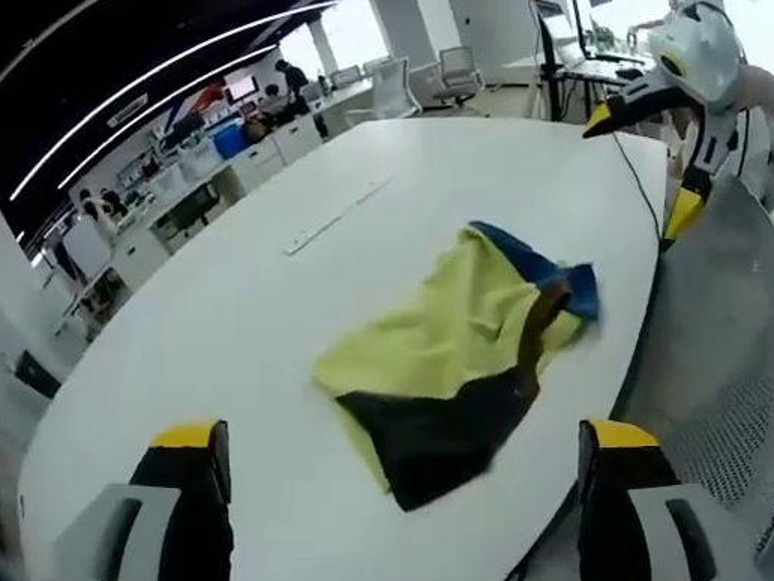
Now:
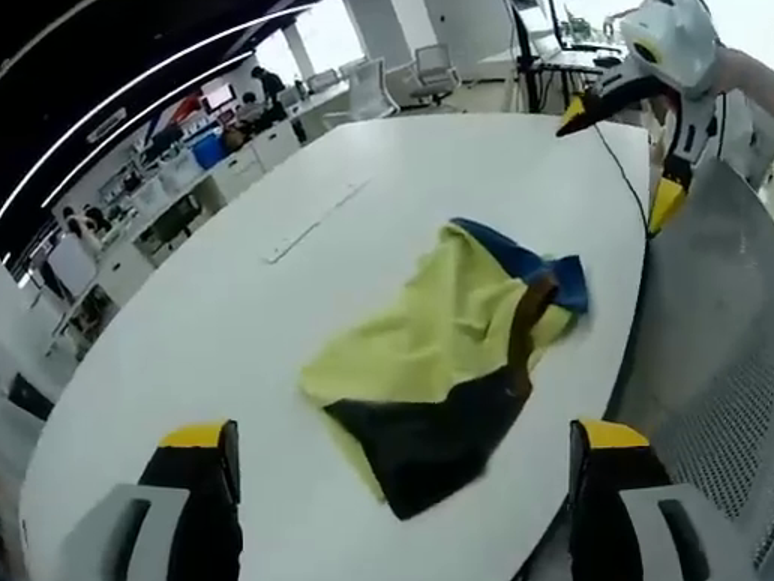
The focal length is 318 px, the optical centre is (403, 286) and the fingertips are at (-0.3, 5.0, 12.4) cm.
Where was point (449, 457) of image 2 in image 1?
[455, 452]
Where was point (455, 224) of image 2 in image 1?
[473, 227]
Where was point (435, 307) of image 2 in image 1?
[451, 305]
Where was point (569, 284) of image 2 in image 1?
[581, 291]
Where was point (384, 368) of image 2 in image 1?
[398, 363]
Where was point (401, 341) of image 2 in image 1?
[416, 337]
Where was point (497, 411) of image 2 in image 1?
[505, 410]
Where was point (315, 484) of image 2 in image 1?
[322, 473]
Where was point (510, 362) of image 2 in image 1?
[520, 363]
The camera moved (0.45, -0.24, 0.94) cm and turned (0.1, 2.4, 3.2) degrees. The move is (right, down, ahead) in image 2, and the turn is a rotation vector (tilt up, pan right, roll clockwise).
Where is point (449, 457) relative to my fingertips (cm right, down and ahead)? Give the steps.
Match in image 1: (455, 452)
Lens distortion: too large to triangulate
Estimated depth ≈ 22.7 cm
Right of the camera ≈ 3.7 cm
Down from the camera ≈ 13.7 cm
From the fingertips = (right, down, depth) - fingertips = (3.7, 13.7, 22.7) - (-0.3, 5.0, 12.4) = (4.0, 8.7, 10.3) cm
Between the fingers? no
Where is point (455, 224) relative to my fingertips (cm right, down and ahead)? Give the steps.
Match in image 1: (473, 227)
Lens distortion: small
Without the rotation = (473, 227) rotated by (-0.1, -2.4, -3.2) degrees = (456, 225)
Disparity in x = 456 - 455 = 1 px, too small to triangulate
Estimated depth ≈ 35.4 cm
Right of the camera = (x - centre x) × depth / focal length = (455 - 403) × 35.4 / 318 = 5.8 cm
Down from the camera = (y - centre y) × depth / focal length = (224 - 286) × 35.4 / 318 = -6.9 cm
From the fingertips = (right, down, depth) - fingertips = (5.8, -6.9, 35.4) - (-0.3, 5.0, 12.4) = (6.1, -11.9, 23.0) cm
Between the fingers? no
